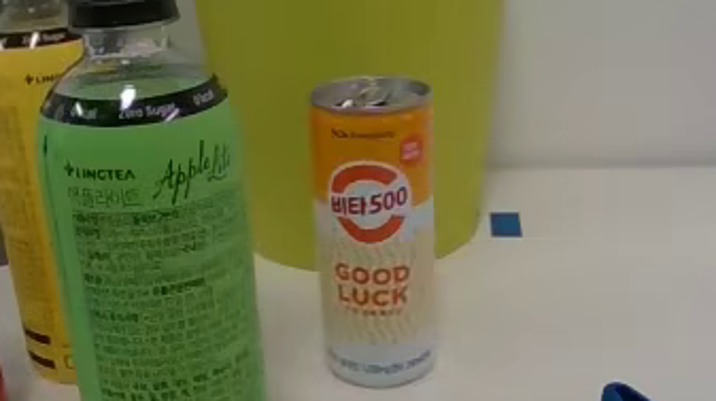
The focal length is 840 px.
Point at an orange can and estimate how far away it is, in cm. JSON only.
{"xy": [372, 228], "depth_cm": 34.8}
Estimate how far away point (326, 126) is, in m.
0.343
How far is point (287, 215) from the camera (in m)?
0.488
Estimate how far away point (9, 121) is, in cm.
35.1
